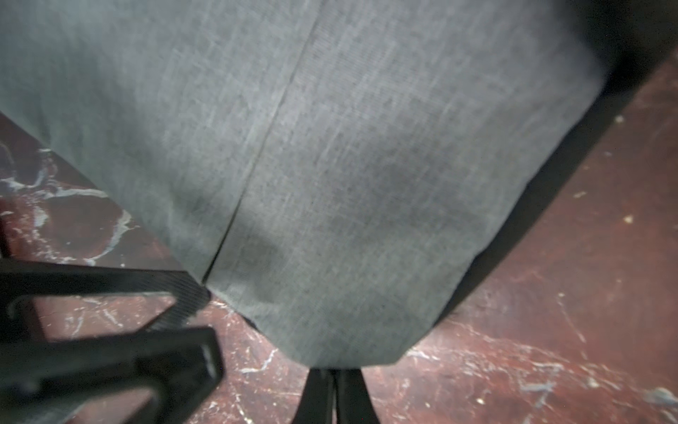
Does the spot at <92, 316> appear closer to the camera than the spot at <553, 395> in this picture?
No

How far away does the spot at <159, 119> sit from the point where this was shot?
The camera sees the spot at <159, 119> at a depth of 3.8 inches.

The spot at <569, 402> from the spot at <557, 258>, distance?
A string stretched from the spot at <569, 402> to the spot at <557, 258> would measure 2.4 inches.

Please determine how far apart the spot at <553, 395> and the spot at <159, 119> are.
The distance from the spot at <553, 395> to the spot at <159, 119> is 7.8 inches.

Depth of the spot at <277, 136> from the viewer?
The spot at <277, 136> lies at roughly 3.4 inches from the camera.

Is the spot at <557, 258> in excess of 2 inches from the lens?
Yes

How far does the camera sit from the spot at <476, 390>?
The spot at <476, 390> has a depth from the camera of 4.3 inches.

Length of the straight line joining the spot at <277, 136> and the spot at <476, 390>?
Between the spot at <277, 136> and the spot at <476, 390>, the distance is 5.3 inches.

